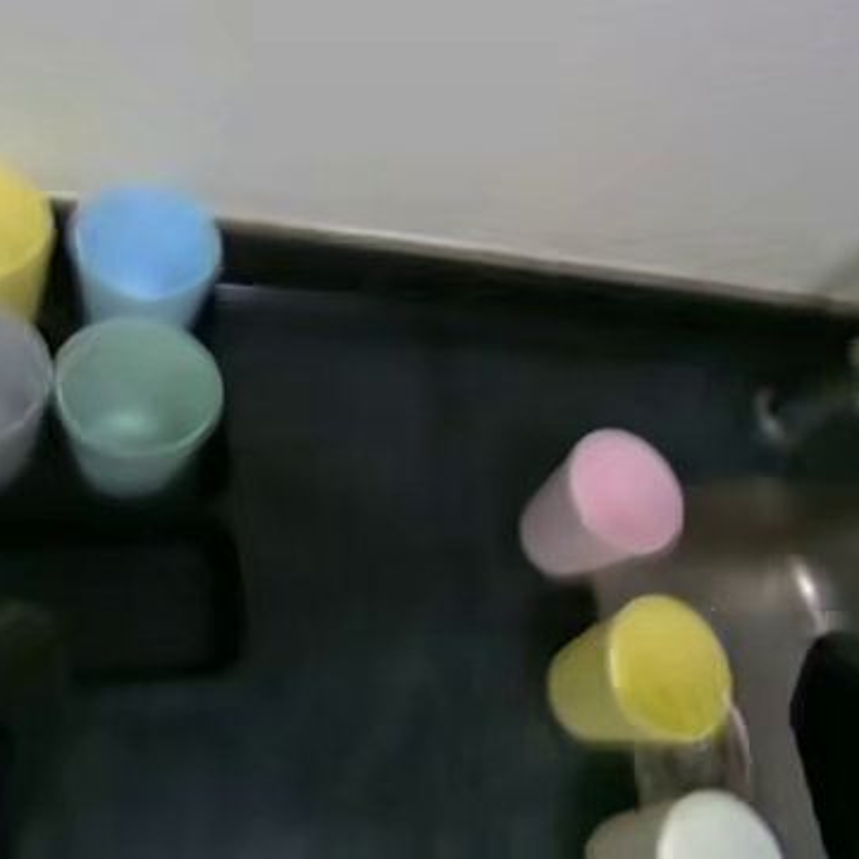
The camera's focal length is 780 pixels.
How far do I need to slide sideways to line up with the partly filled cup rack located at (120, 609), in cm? 15.8 cm to the left to line up with the partly filled cup rack located at (120, 609).
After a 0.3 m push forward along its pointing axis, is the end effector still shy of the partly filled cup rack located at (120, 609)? no
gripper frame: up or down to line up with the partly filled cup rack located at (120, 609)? For pointing at the partly filled cup rack located at (120, 609), the required vertical shift in the end effector's frame is down.
